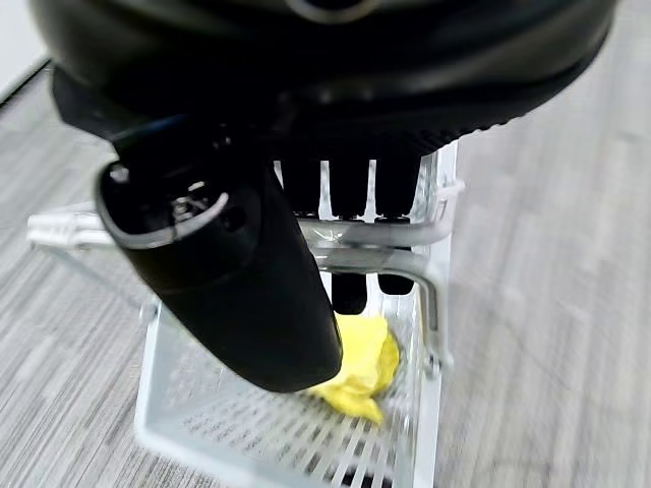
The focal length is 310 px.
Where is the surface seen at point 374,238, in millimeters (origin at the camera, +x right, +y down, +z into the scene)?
(17, -5, 104)

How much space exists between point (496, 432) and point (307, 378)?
0.58 meters

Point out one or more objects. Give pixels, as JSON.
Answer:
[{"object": "corn", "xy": [358, 368]}]

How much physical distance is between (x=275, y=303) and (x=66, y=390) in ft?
2.82

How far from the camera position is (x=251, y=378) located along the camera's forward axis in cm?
8.8

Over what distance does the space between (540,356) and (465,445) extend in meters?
0.21

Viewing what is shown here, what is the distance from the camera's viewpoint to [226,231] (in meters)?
0.06

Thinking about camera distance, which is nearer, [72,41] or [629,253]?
[72,41]

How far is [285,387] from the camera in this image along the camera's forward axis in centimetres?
9.3

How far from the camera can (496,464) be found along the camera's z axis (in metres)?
0.50

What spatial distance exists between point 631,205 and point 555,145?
208mm

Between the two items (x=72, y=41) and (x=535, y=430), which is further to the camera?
(x=535, y=430)

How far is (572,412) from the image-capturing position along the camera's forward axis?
1.712 ft

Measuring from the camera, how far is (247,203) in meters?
0.06

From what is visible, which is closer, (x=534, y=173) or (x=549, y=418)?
(x=549, y=418)

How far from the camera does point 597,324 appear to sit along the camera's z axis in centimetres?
57.5

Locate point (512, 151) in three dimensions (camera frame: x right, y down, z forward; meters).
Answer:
(0.454, -0.248, 0.743)

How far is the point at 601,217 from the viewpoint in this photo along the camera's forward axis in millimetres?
664
